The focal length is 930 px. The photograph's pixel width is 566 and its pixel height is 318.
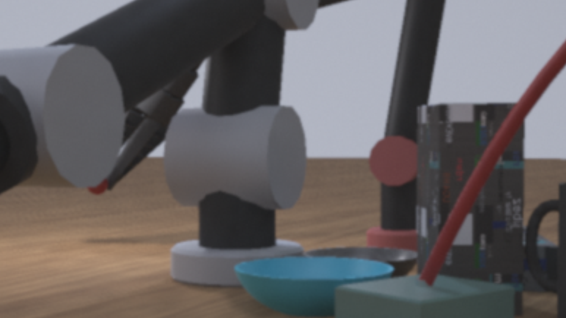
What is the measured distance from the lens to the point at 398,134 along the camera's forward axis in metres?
1.12

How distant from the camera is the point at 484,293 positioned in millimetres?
699

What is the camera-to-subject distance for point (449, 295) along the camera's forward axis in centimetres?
67.8

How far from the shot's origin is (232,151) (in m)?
0.92

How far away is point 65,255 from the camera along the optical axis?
45.78 inches

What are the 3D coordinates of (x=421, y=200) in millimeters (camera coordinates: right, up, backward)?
(123, -37, -849)

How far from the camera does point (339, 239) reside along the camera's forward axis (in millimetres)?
1343

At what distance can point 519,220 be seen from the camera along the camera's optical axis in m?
0.78

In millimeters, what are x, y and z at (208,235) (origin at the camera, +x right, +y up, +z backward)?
(-76, -78, -952)

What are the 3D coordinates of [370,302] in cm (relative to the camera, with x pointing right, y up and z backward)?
(6.3, -10.6, -69.0)

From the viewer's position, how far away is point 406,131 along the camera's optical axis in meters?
1.12

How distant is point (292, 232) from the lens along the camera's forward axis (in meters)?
1.44
